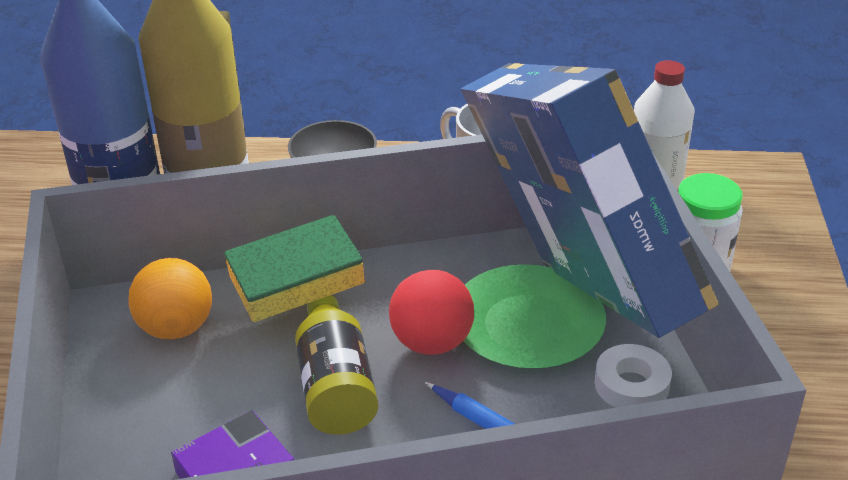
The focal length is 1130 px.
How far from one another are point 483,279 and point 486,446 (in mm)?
319

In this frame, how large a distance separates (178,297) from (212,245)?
0.12m

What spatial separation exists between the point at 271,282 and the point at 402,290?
0.397 feet

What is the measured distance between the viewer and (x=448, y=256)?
1178 millimetres

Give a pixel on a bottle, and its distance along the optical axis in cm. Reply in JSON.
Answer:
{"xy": [335, 369], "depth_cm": 96.3}

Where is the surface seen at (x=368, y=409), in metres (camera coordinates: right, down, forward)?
(-0.048, 0.146, 0.974)

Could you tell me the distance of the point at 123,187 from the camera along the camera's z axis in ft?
3.56

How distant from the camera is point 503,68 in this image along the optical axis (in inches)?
43.34

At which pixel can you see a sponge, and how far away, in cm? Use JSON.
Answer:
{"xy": [294, 267], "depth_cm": 104.6}

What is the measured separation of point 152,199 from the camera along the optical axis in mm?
1099

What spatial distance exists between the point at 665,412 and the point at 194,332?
0.47 metres

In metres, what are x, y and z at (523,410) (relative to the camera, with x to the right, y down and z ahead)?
(0.089, 0.152, 1.006)

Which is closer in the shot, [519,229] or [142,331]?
[142,331]

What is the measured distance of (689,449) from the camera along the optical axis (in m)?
0.88

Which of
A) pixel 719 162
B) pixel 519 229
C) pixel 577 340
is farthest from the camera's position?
pixel 719 162

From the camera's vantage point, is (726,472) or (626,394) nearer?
(726,472)

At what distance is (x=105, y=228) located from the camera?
1108 mm

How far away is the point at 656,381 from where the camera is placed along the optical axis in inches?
39.60

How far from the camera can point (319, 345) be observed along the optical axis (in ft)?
3.25
